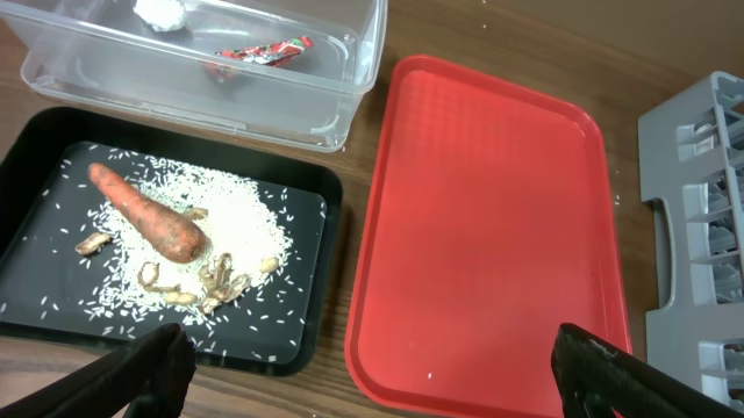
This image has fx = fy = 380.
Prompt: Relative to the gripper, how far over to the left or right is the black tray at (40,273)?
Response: For the black tray at (40,273): 268mm left.

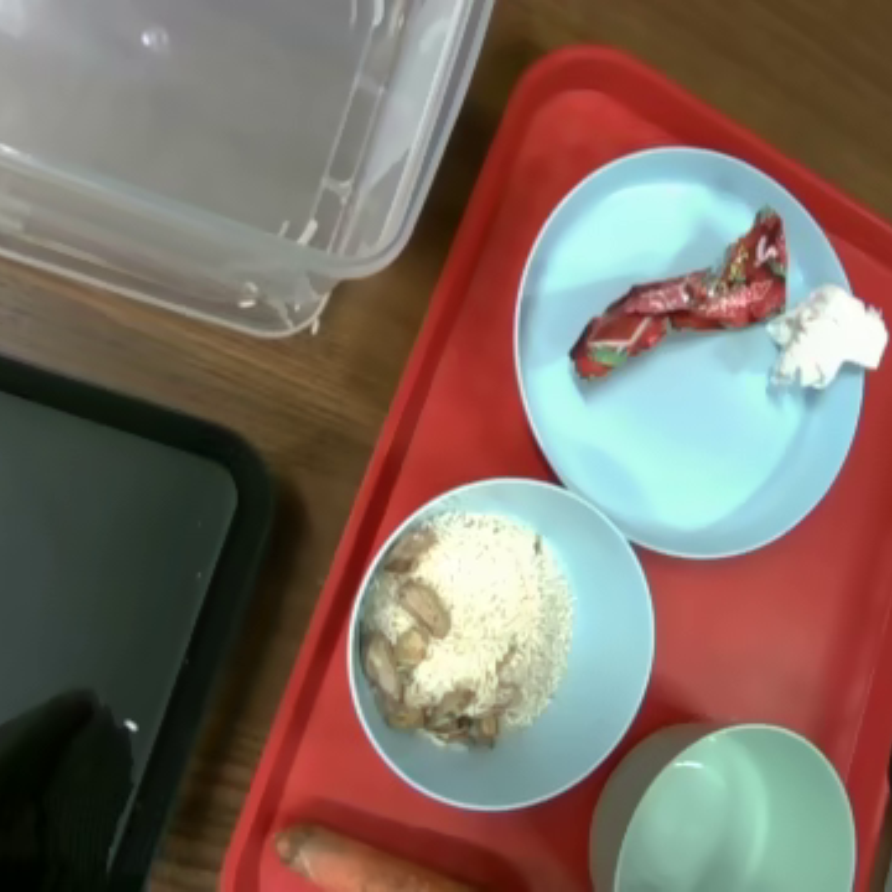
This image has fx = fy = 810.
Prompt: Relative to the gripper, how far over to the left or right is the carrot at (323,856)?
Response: For the carrot at (323,856): 67mm left.

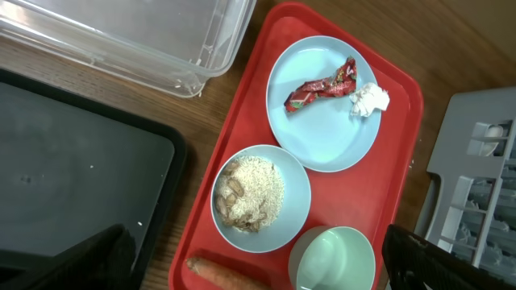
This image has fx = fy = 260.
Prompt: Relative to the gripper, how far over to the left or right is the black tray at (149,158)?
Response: For the black tray at (149,158): 120mm left.

